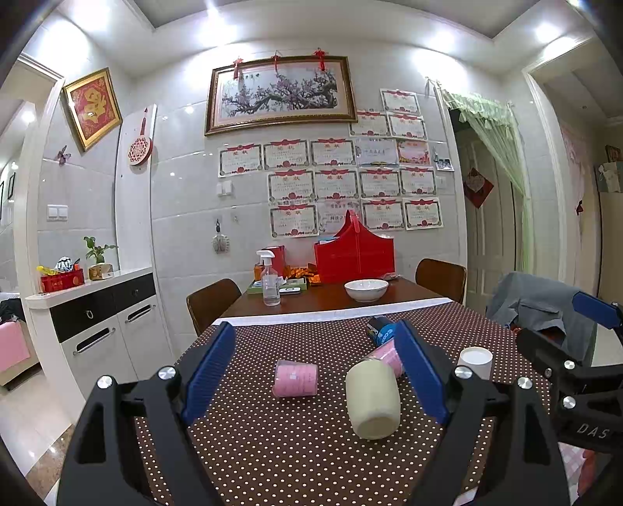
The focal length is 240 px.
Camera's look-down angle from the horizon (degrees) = 6
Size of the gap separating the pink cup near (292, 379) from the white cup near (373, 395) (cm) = 5.6
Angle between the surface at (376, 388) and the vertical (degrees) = 80
